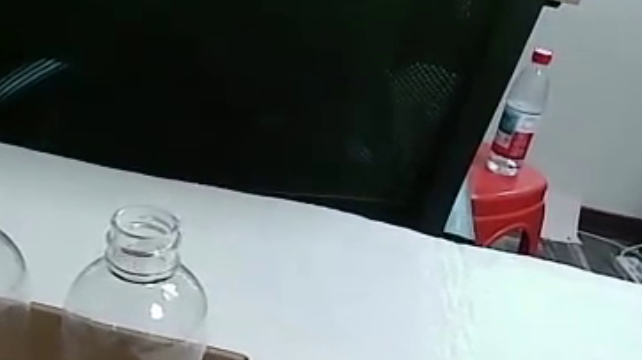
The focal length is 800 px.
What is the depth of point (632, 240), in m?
2.21
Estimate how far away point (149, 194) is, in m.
0.44
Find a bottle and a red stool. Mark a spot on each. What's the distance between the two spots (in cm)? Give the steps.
Bottle: at (525, 101), depth ≈ 135.3 cm
Red stool: at (506, 203), depth ≈ 139.9 cm
Difference in the image plane ≈ 16.8 cm
Depth difference = 139.9 - 135.3 = 4.6 cm
Total distance = √(difference in the image plane² + depth difference²) = √(16.8² + 4.6²) = 17.4 cm
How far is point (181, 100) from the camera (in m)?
0.60
